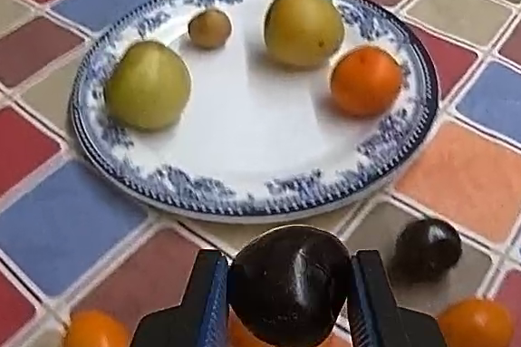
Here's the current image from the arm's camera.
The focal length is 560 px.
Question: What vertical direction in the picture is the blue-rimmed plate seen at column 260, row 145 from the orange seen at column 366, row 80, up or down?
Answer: down

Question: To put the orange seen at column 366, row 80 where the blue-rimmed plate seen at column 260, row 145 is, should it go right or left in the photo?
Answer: left

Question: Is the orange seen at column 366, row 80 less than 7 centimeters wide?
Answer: Yes

